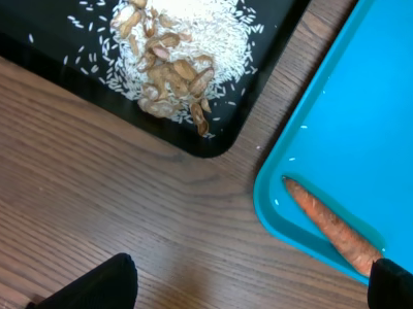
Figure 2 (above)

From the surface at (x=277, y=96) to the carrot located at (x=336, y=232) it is 5.1 inches.
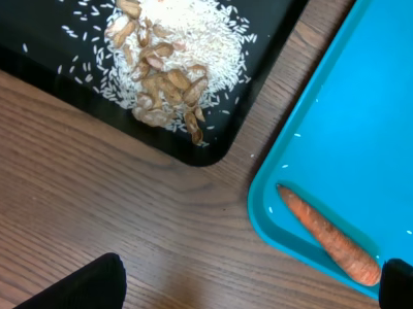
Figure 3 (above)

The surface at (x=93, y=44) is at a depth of 11.5 inches.
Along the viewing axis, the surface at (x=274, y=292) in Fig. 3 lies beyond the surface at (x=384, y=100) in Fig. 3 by 1.9 inches.
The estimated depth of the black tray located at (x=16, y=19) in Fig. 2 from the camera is 11.7 inches.
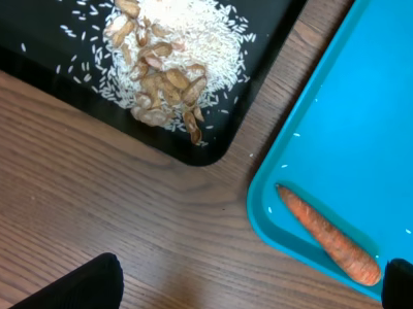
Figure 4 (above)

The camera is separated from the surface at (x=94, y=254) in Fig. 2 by 13.3 inches.
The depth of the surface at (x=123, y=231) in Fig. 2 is 13.0 inches.
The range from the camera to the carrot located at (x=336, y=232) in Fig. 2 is 11.1 inches.
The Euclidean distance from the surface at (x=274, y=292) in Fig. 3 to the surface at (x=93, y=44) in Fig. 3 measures 11.1 inches.
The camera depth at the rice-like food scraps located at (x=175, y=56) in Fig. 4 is 10.6 inches.
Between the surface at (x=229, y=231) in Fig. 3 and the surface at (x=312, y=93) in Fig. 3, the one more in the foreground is the surface at (x=312, y=93) in Fig. 3.
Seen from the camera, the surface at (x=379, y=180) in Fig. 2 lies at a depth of 11.4 inches.
